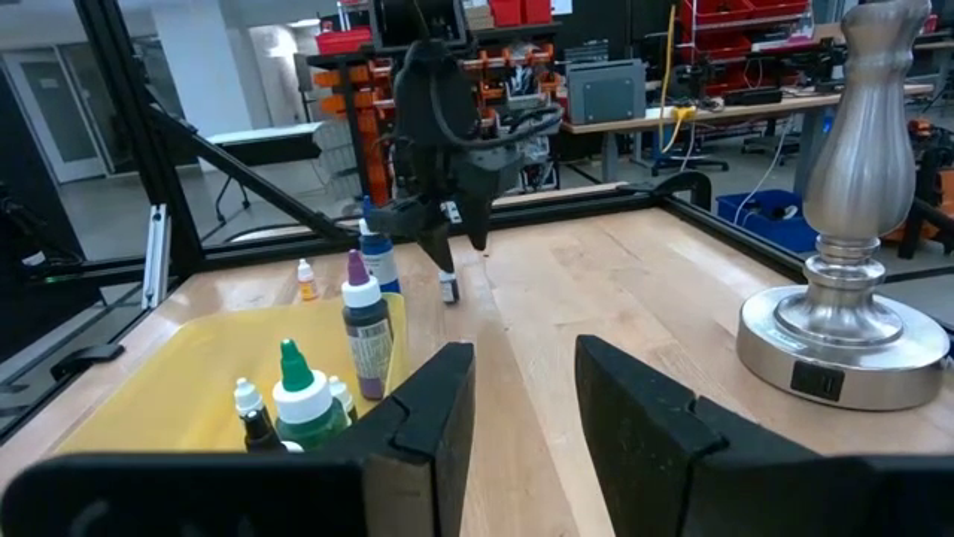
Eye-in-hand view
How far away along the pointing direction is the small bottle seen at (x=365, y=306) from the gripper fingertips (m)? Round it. 0.22m in the pointing direction.
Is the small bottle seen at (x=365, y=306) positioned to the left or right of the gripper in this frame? Going by the photo, left.
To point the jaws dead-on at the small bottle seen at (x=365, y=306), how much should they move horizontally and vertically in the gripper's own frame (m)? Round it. Go 0.09m left and 0.09m down.
